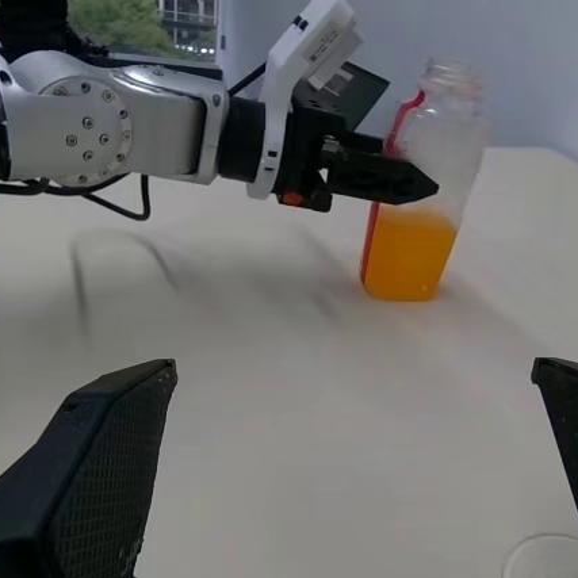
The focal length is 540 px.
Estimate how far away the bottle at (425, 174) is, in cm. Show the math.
Physical size ≈ 16.1 cm
Opposite edges: (384, 299), (463, 64)
Size in pixels = √((463 − 384)² + (299 − 64)²) = 248 px
Depth = focal length × physical size ÷ size in pixels = 540 × 16.1 ÷ 248 = 35.1 cm
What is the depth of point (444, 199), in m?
0.35
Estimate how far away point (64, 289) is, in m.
0.35
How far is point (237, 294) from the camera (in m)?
0.37
